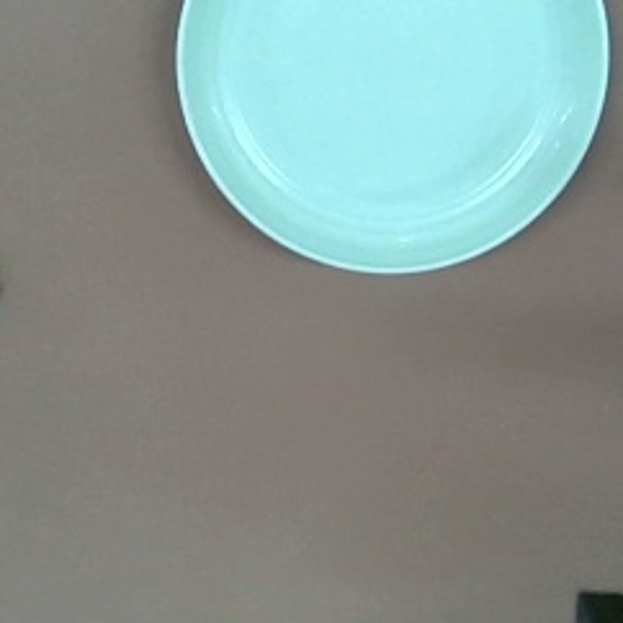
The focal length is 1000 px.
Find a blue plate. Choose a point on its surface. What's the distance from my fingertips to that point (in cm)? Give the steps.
Where the fingertips would meet: pixel (291, 613), depth: about 16.4 cm
Blue plate: pixel (392, 27), depth: about 47.1 cm
Ahead = object depth - fingertip depth = 47.1 - 16.4 = 30.7 cm
Right of the fingertips: about 2.8 cm
Down from the fingertips: about -16.6 cm
Distance = sqrt(ahead^2 + right^2 + down^2) = sqrt(30.7^2 + 2.8^2 + (-16.6)^2) = 35.0 cm
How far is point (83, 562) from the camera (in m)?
0.572
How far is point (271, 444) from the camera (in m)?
0.547
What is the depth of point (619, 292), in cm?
51.7
